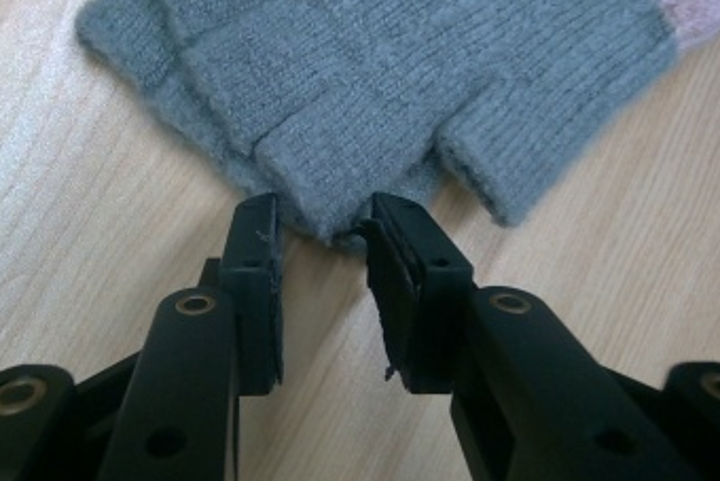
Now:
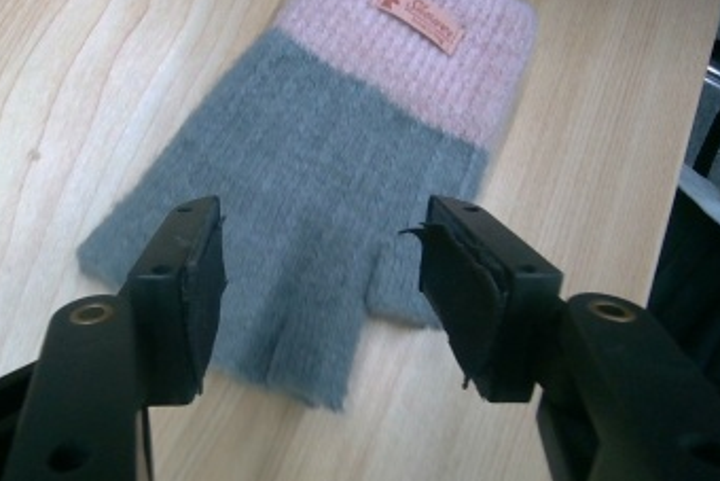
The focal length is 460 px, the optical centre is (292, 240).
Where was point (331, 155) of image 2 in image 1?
out of view
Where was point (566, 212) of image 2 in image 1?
[712, 70]
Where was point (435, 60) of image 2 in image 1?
out of view
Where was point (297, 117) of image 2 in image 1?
out of view
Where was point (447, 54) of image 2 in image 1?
out of view
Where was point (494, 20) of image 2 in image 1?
out of view
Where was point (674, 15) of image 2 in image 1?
out of view
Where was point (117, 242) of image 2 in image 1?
[134, 5]
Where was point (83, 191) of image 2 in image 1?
out of view
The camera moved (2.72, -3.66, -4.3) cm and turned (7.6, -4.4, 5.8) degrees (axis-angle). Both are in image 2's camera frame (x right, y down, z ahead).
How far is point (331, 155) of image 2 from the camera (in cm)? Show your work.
Same point in image 1: out of view, so can't triangulate
Depth by eye ≈ 17.2 cm
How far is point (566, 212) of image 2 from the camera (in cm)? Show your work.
Same point in image 1: (712, 70)
Lens distortion: small
Corrected for the turn = (712, 70) rotated by (-7.6, 4.4, -5.8) degrees = (742, 83)
Shift in x = 742 − 566 = 176 px
Pixels from centre = 742 − 292 = 450 px
Depth = (focal length × move right − pixels from centre × move ahead) / shift = (460 × 2.72 − 450 × (-4.3)) / 176 = (1251.2 − (-1935)) / 176 = 3186.2 / 176 = 18.1 cm
